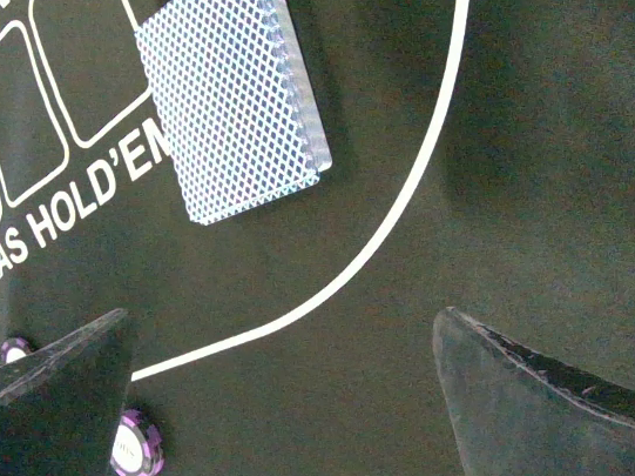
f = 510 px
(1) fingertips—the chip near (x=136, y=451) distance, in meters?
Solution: 0.173 meters
